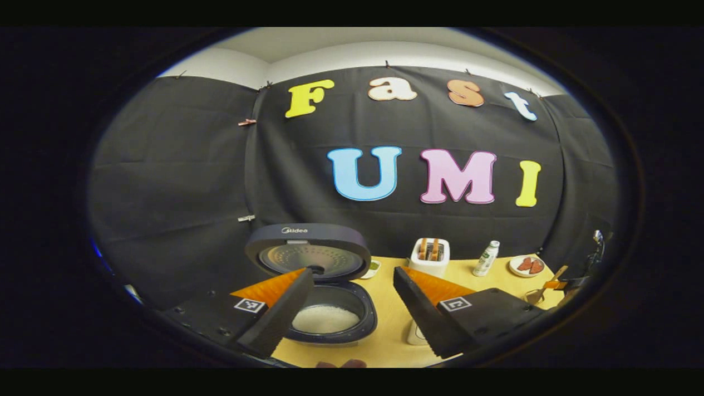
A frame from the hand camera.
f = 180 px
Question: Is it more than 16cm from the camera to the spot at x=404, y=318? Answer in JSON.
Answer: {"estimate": true}

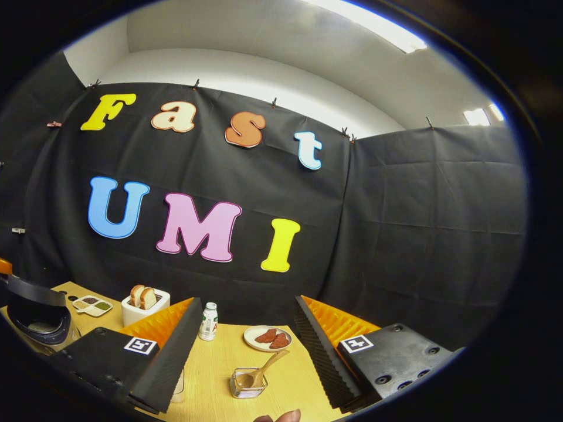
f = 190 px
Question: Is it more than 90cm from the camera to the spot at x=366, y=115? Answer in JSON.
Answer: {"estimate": true}

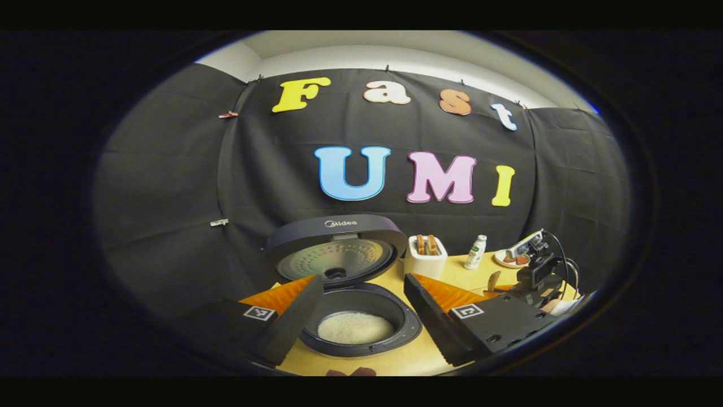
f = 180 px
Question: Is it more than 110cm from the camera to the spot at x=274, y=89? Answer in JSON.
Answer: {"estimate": false}

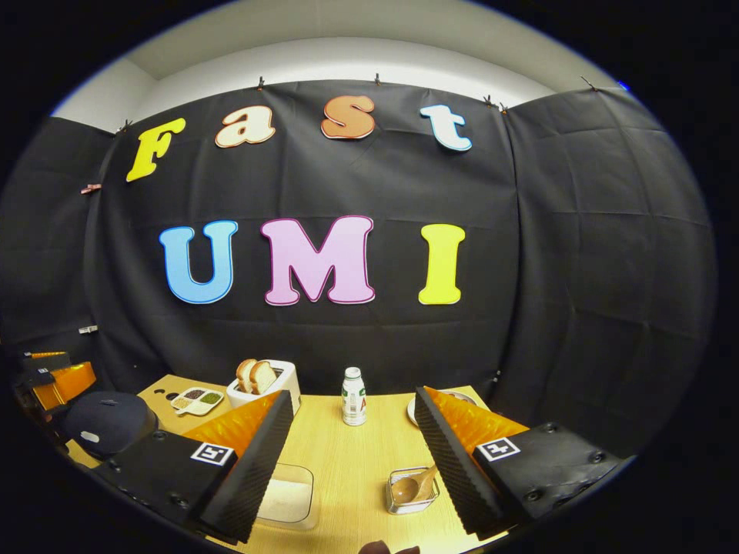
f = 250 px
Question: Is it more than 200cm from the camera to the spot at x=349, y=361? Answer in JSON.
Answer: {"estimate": false}

